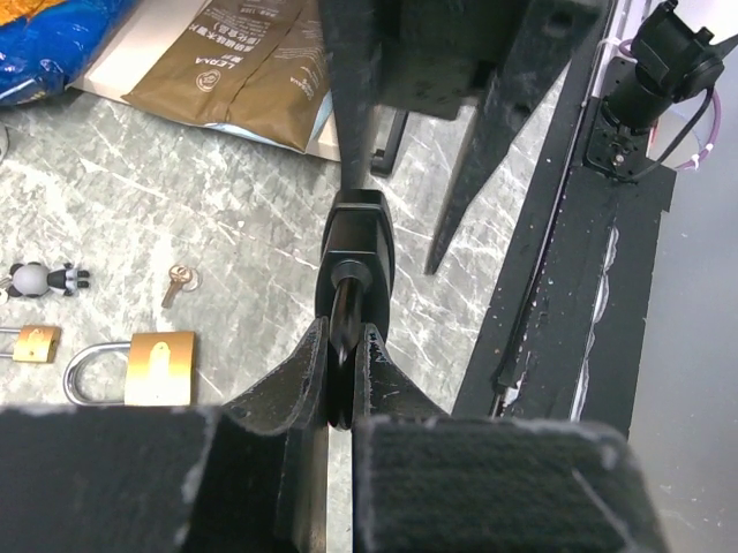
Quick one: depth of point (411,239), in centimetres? The depth is 46.1 cm.
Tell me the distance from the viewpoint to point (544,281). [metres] The camera is 0.461 m from point (544,281).
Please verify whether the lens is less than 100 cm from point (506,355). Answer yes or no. yes
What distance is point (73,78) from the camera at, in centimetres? Point (73,78) sits about 43.3 cm away.
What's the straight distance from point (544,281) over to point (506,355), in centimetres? Approximately 8.9 cm.
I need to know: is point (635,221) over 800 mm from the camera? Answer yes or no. no
